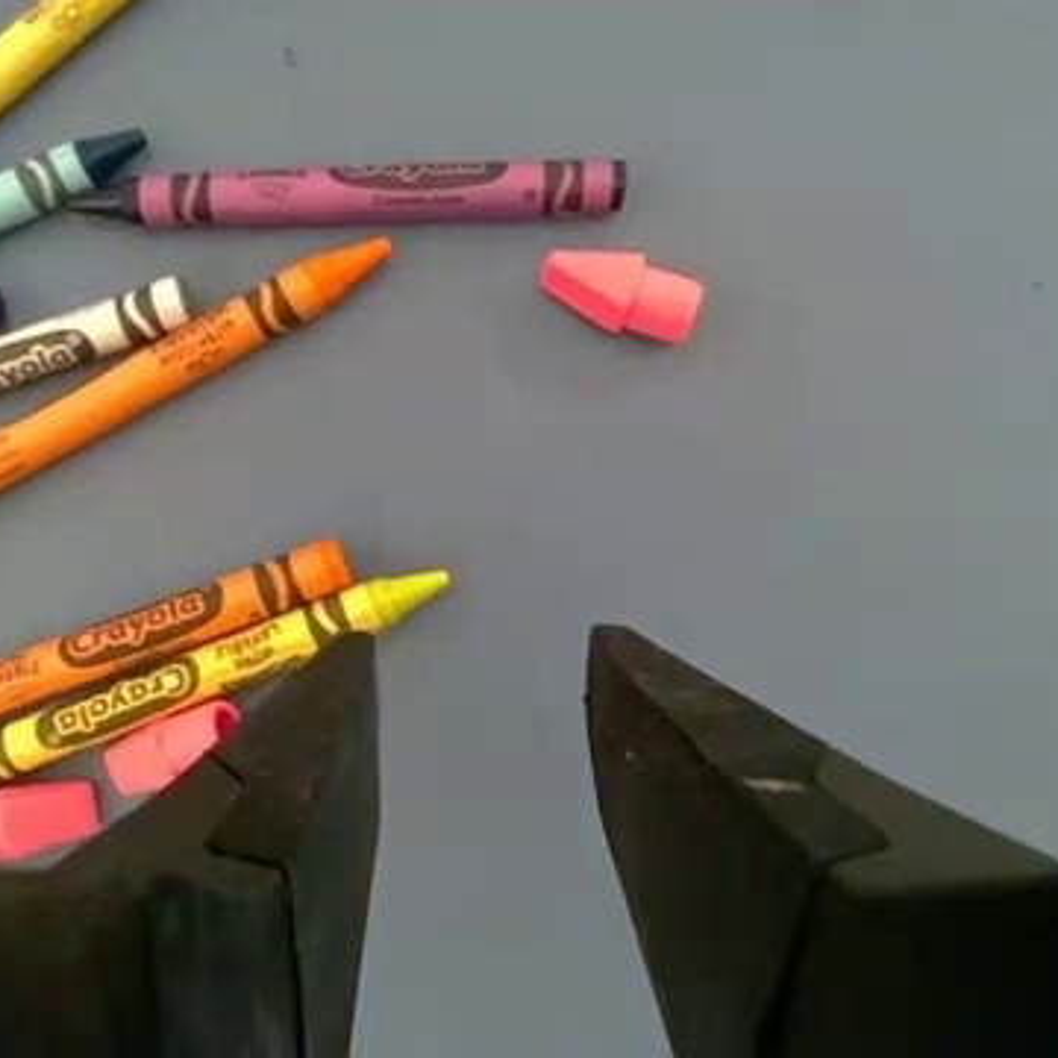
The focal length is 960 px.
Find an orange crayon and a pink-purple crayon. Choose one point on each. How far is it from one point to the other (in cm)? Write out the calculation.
Orange crayon: pixel (310, 289), depth: about 15.4 cm
Pink-purple crayon: pixel (551, 189), depth: about 15.3 cm
Offset in the image plane: about 4.2 cm
Depth offset = 15.4 - 15.3 = 0.1 cm
Straight-line distance = sqrt(offset in the image plane^2 + depth offset^2) = sqrt(4.2^2 + 0.1^2) = 4.2 cm
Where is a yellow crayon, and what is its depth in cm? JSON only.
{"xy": [263, 650], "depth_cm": 15.3}
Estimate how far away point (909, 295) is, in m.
0.155
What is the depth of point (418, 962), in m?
0.156
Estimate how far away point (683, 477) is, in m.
0.156
